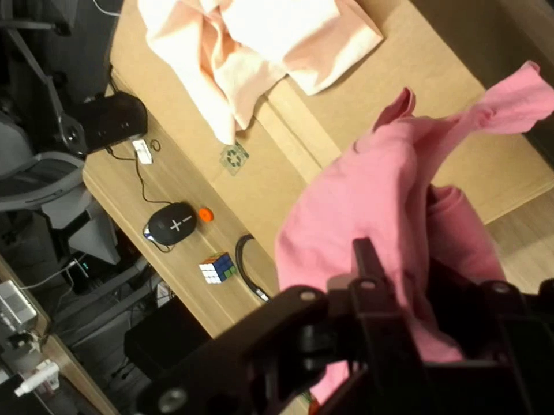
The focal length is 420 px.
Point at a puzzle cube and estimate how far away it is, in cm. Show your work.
Position in the image: (217, 268)
Edge pixels: (204, 276), (232, 261)
Size in the image = √((232 − 204)² + (276 − 261)²) = 32 px
Physical size ≈ 8.4 cm
Depth = focal length × physical size ÷ size in the image = 420 × 8.4 ÷ 32 = 110.2 cm
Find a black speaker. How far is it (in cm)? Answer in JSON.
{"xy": [172, 223], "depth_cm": 105.1}
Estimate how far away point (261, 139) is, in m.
0.503
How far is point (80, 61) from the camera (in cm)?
244.4
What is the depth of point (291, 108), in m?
0.457
